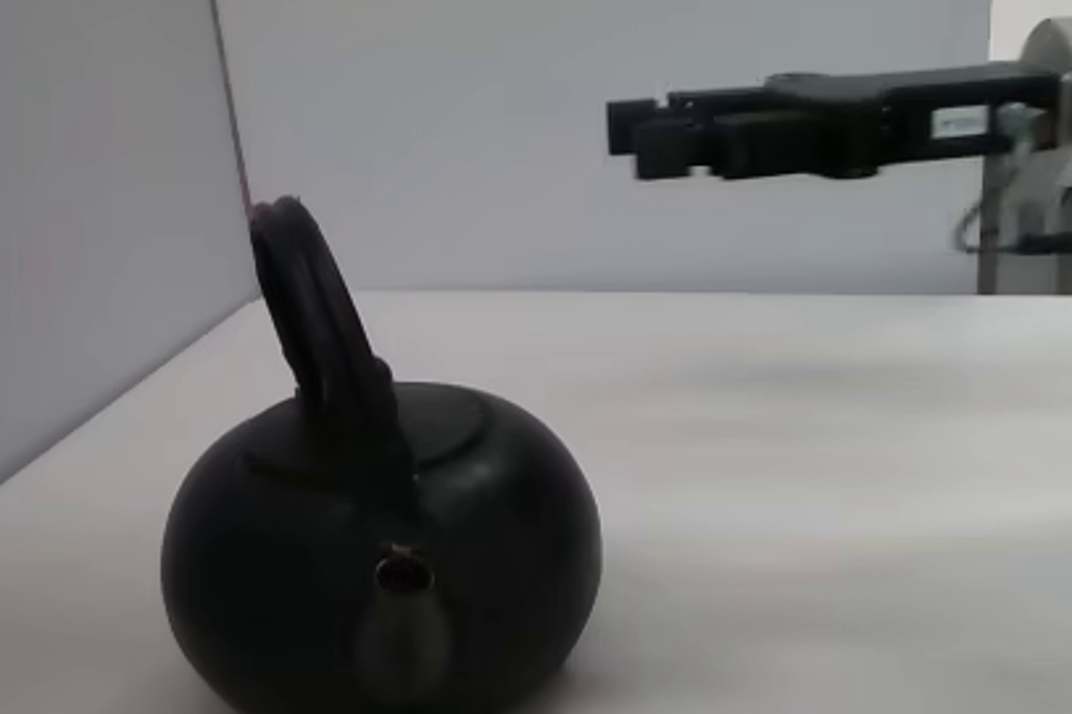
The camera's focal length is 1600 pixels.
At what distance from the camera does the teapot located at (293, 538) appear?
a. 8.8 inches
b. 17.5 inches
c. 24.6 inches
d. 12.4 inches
b. 17.5 inches
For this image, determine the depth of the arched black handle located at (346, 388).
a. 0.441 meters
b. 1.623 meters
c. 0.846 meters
a. 0.441 meters
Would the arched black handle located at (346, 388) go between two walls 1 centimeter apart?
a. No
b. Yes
a. No
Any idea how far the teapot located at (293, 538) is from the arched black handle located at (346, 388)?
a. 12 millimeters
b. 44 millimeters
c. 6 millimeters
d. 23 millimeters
b. 44 millimeters
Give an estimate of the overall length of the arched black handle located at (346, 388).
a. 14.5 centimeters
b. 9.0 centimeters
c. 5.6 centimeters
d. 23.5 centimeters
b. 9.0 centimeters
